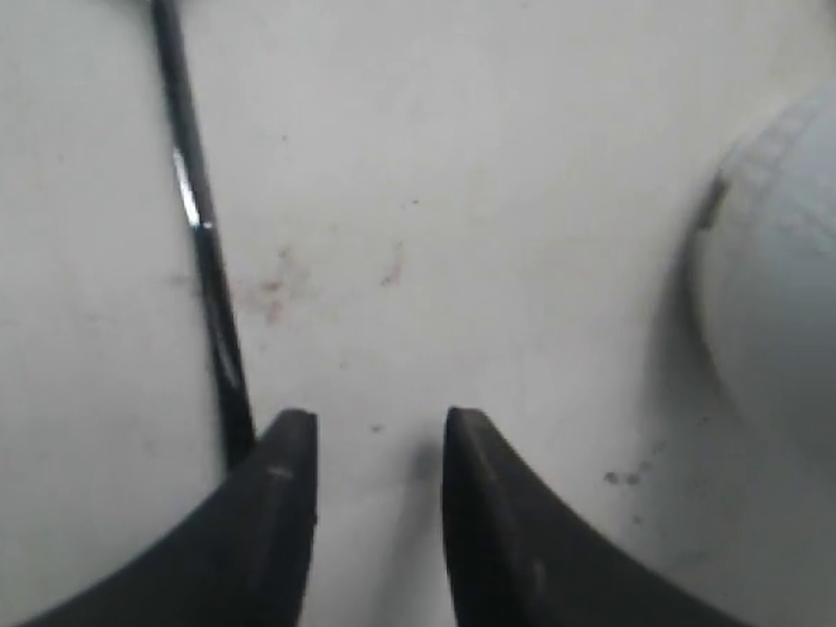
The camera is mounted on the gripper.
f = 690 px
gripper advance to level with the spoon at pixel (197,205):
0.7 centimetres
lateral correction for the pot at pixel (773,332):
right
the spoon at pixel (197,205) lateral side:
left
